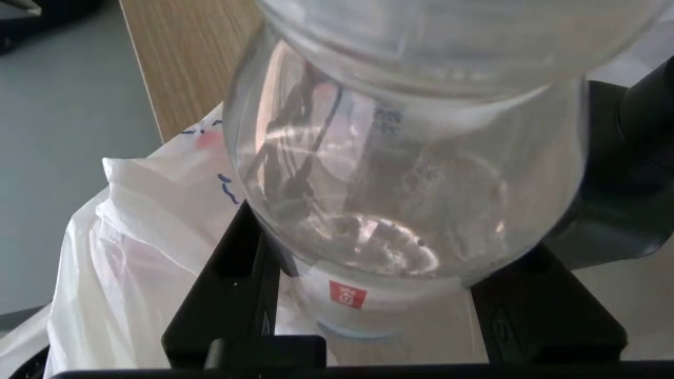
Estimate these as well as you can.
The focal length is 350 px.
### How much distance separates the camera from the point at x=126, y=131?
1.00 m.

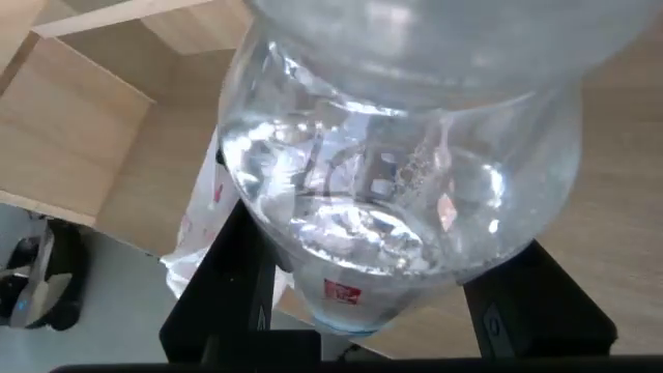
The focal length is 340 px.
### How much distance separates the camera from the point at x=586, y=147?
0.36 m.

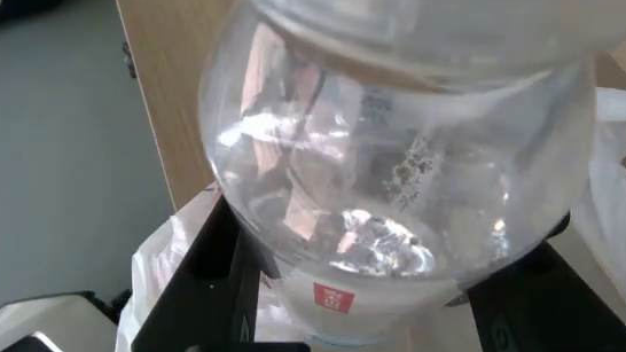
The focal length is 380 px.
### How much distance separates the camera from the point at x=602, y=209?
0.24 m.

